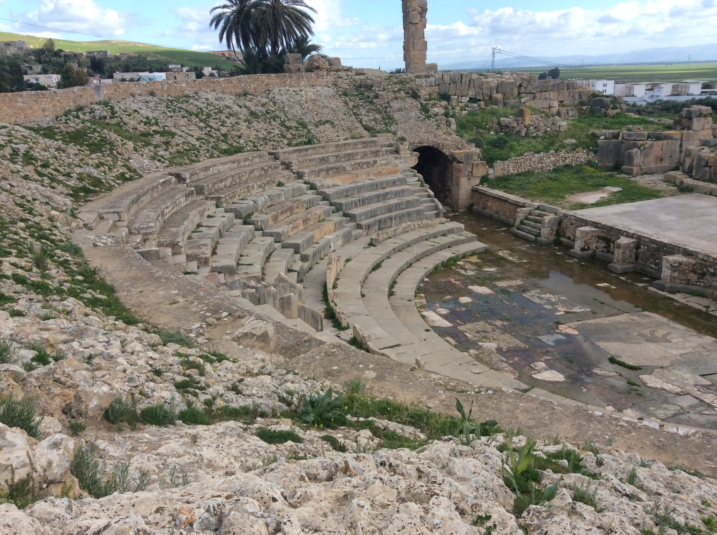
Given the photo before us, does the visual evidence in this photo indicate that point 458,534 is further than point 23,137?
No

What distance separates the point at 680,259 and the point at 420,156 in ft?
40.4

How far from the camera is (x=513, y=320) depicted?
11102 millimetres

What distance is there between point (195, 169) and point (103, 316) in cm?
858

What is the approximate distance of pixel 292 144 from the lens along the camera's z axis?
19.0 m

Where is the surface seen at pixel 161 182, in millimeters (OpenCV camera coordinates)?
(-4511, -1956, 12875)

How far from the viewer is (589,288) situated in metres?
12.9

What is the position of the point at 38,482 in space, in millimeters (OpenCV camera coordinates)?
(-1611, 1081, 2826)

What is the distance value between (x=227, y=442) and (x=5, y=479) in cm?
152

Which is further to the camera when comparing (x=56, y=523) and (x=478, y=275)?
(x=478, y=275)

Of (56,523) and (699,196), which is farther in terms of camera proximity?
(699,196)

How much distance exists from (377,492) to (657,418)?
602 centimetres

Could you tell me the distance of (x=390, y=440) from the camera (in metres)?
4.72

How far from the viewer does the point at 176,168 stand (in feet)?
47.4

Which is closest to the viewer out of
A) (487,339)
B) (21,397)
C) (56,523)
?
(56,523)

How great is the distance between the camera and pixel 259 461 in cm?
374

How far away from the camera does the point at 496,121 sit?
22.4 metres

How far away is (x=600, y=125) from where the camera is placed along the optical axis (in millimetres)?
23141

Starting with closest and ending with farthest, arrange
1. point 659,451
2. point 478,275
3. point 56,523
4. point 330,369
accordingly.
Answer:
point 56,523, point 659,451, point 330,369, point 478,275

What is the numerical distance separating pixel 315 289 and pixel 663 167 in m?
15.4

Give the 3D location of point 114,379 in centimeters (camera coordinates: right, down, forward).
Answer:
(-197, 90, 453)

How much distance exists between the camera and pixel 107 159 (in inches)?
513

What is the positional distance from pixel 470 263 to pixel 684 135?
11.7m
